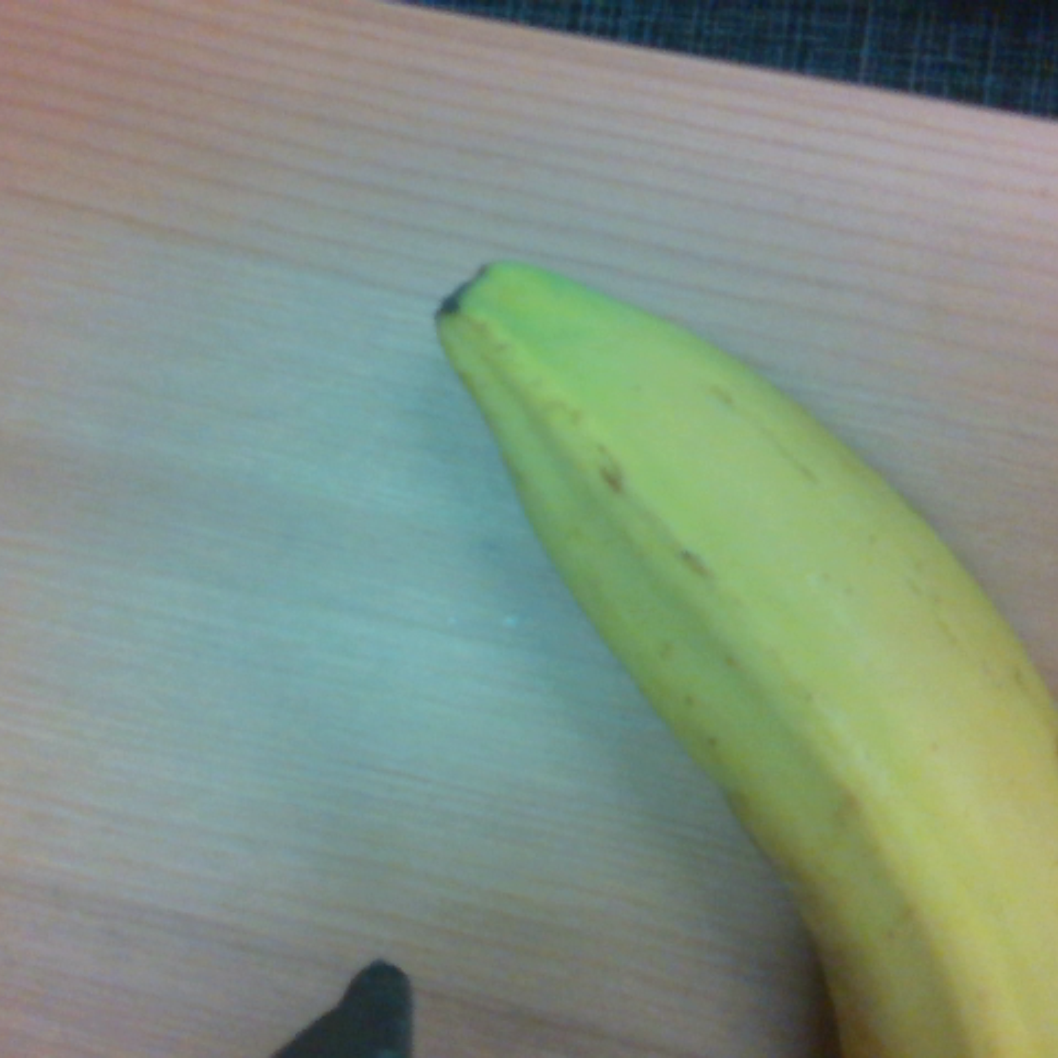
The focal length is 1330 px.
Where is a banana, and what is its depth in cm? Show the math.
Pixel: (794, 618)
Edges: (684, 743), (968, 575)
Apparent size = √((968 - 684)² + (743 - 575)²) = 330 px
Real size ≈ 3.5 cm
Distance from the camera = focal length × real size / apparent size = 1330 × 3.5 / 330 = 14.1 cm
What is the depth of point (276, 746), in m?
0.17
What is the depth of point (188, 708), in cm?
17.2
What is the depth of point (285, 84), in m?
0.18
